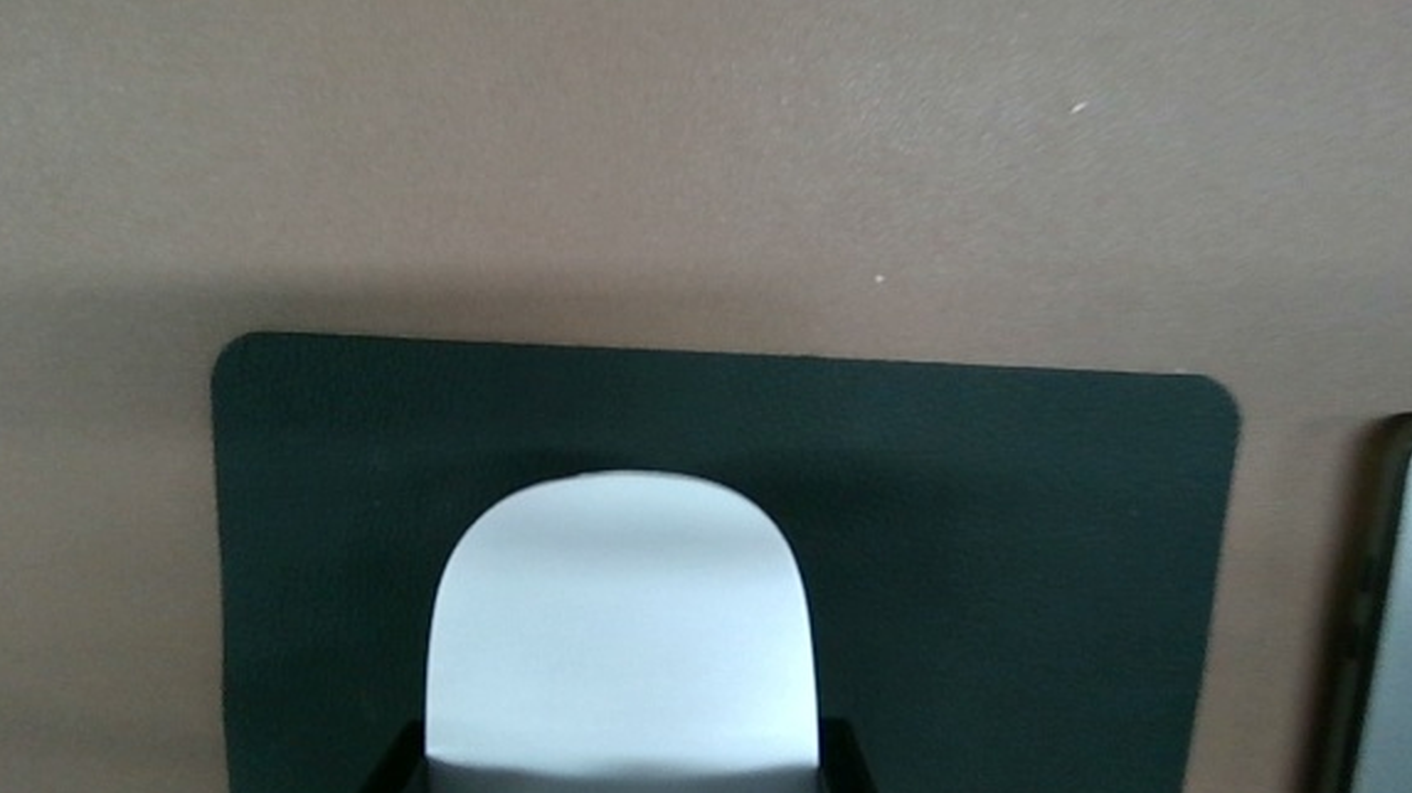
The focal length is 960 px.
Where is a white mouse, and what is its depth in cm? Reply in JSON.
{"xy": [622, 747], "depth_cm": 14.3}
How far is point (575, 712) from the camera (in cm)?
14.3
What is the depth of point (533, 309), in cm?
18.7
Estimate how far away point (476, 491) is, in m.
0.194
